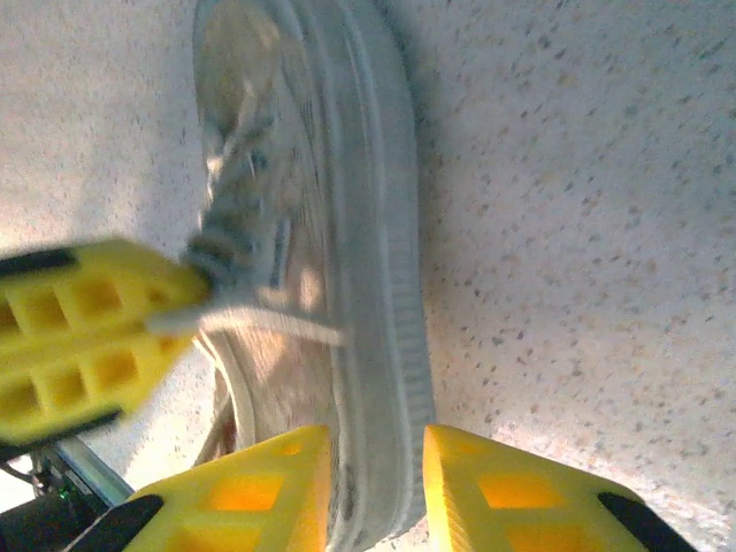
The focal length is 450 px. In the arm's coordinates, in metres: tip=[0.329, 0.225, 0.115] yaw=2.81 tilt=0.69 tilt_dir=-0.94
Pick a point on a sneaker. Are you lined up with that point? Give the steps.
Sneaker: at (305, 246)
Where the gripper would land if lowered straight down: (523, 348)
Offset right in the picture ≈ -0.054 m
Offset up in the picture ≈ 0.042 m
Picture right, in the arm's axes = (cos(yaw), sin(yaw)) = (cos(2.81), sin(2.81)) = (-0.946, 0.326)
Picture up, in the arm's axes = (-sin(yaw), cos(yaw)) = (-0.326, -0.946)
Move = offset right · picture right + offset up · picture up = -0.054 · (-0.946, 0.326) + 0.042 · (-0.326, -0.946) = (0.037, -0.057) m
Target = tip + move = (0.329, 0.225) + (0.037, -0.057) = (0.366, 0.168) m
Distance to move = √(0.037² + (-0.057)²) = 0.068 m
Lined up (within 0.02 m)? 0.068 ≥ 0.02, so no
